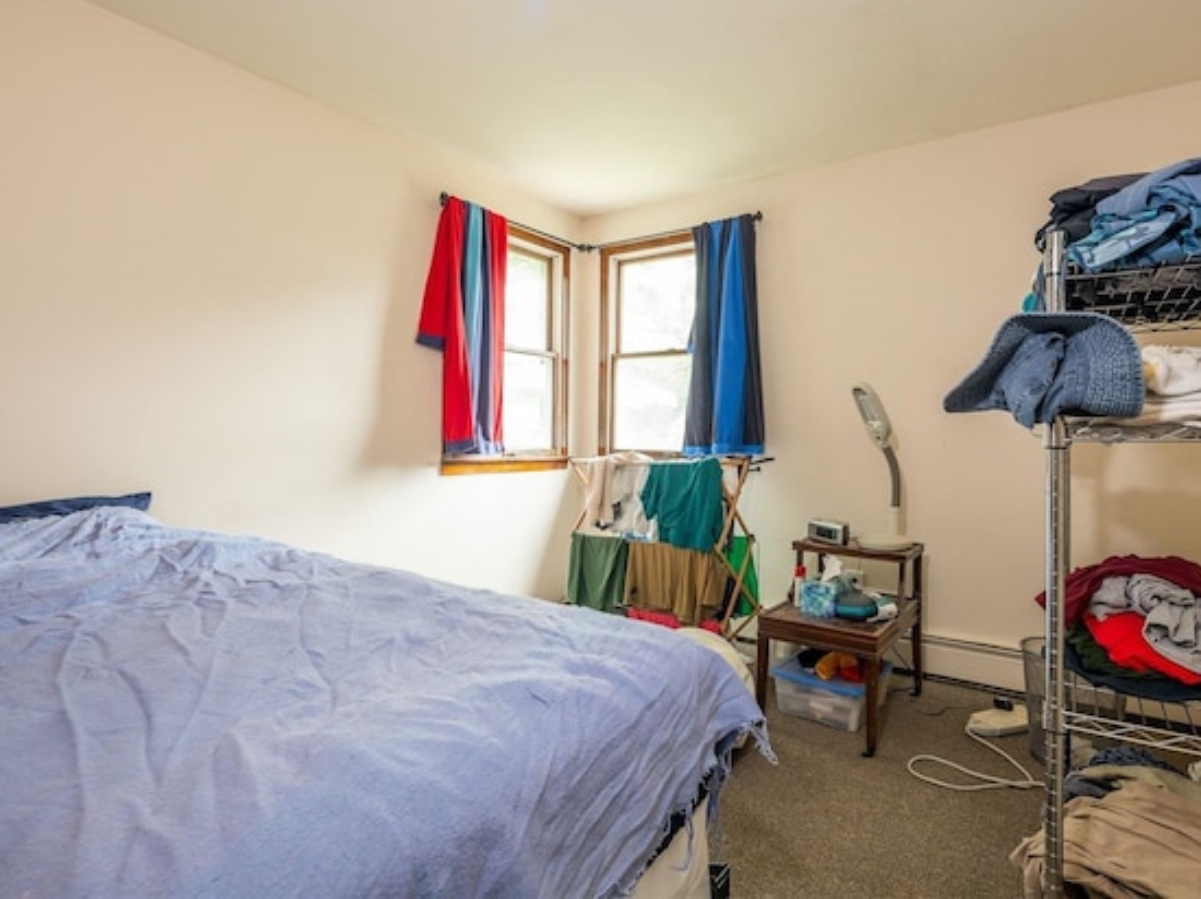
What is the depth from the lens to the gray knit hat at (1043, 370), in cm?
117.2
